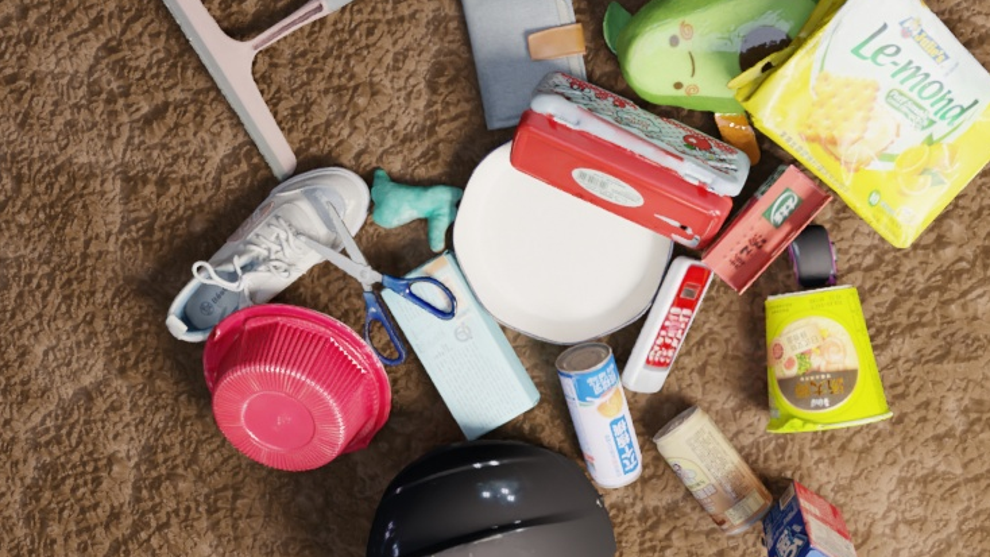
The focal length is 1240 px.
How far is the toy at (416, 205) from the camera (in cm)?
119.0
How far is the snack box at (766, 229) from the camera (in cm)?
109.4
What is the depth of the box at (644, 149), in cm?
109.5
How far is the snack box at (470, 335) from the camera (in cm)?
120.1
